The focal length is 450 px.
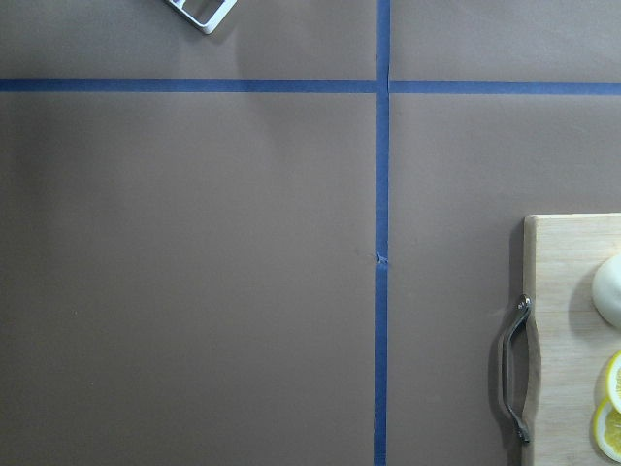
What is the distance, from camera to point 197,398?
0.35 meters

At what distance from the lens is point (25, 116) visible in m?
0.34

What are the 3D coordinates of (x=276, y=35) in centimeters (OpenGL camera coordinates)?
(-2.6, 15.1, -34.0)

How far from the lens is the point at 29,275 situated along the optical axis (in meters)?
0.34

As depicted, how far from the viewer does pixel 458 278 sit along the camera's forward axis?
1.160 feet

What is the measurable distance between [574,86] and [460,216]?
0.437 feet

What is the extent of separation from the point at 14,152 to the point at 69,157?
42mm

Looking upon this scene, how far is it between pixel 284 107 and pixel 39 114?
184 mm

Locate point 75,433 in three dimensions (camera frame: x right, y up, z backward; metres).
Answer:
(-0.184, -0.154, -0.351)

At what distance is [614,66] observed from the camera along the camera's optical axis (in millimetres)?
348

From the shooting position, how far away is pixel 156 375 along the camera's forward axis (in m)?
0.35

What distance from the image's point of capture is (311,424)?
0.36 m

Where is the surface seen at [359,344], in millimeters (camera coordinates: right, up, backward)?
(38, -85, -354)

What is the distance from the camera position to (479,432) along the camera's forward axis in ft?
1.18

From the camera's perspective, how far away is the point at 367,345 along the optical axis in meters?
0.35

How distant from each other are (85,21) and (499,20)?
0.31 metres

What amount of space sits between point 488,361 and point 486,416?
0.148 ft

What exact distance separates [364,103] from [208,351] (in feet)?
0.74
